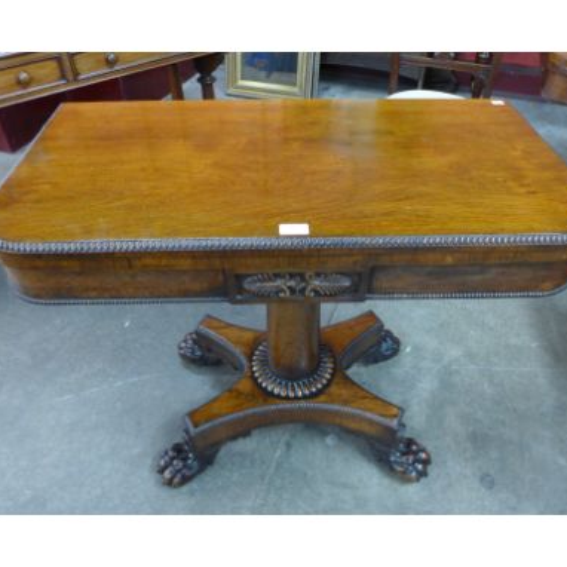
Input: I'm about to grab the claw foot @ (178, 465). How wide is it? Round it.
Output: about 4 inches
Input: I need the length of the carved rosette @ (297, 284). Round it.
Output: about 7 inches
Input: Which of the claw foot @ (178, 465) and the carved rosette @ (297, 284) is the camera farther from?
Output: the claw foot
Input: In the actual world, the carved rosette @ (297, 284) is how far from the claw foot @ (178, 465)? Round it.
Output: about 22 inches
